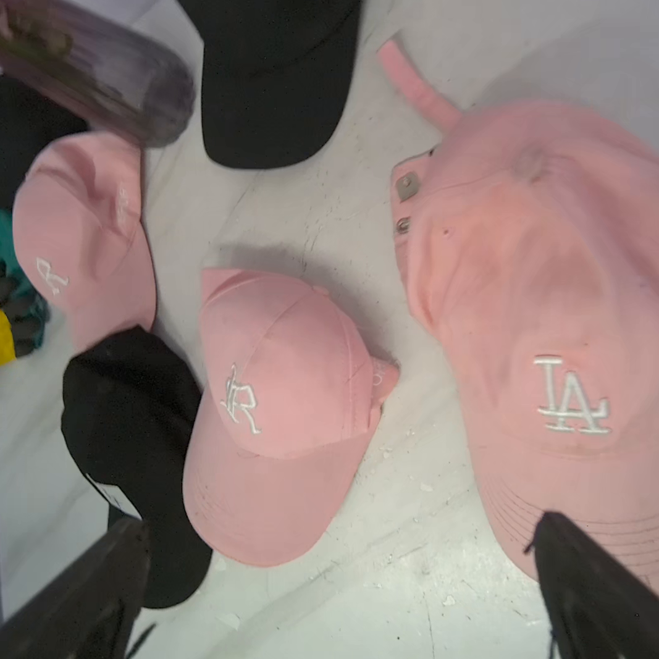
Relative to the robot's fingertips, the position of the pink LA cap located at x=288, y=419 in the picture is higher.
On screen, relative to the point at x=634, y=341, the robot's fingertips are lower.
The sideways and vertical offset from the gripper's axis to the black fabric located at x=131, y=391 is 20 centimetres to the left and 16 centimetres down.
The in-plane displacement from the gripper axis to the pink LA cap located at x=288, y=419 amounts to 4 centimetres to the left and 11 centimetres down.
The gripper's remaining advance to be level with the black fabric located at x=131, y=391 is 26 centimetres.
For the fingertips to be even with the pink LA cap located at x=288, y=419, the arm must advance 17 centimetres.
